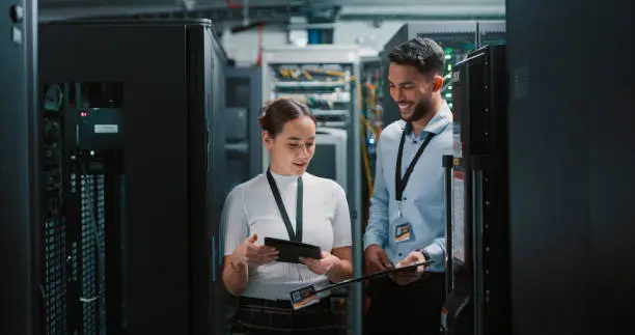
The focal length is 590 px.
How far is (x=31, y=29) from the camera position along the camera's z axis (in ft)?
3.15

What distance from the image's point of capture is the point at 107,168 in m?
1.88

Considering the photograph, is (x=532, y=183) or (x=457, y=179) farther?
(x=457, y=179)

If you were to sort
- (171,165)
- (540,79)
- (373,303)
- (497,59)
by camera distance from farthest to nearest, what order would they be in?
(373,303), (171,165), (497,59), (540,79)

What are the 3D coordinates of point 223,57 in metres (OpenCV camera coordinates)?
(-0.45, -0.53, 2.87)

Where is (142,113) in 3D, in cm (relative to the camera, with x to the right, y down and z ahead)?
(-54, -17, 184)

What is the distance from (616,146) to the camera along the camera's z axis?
0.77 m

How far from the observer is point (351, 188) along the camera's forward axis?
3773 millimetres

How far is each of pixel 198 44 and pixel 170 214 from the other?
0.54 meters

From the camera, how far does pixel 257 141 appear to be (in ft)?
13.3

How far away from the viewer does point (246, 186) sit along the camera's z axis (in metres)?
2.12

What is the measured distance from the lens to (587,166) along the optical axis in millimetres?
845

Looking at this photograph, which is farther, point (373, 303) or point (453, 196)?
point (373, 303)

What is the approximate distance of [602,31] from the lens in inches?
31.3

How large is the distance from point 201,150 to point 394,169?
746mm

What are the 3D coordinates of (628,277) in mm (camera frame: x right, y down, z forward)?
(398, 141, 759)

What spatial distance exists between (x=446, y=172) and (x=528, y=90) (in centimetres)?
37

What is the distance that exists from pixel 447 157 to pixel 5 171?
91 cm

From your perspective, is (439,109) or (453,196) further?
(439,109)

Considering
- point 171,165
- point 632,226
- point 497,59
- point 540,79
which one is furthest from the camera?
point 171,165

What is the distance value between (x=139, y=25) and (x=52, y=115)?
1.31 ft

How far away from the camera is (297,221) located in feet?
6.79

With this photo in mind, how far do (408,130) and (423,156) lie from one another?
0.14m
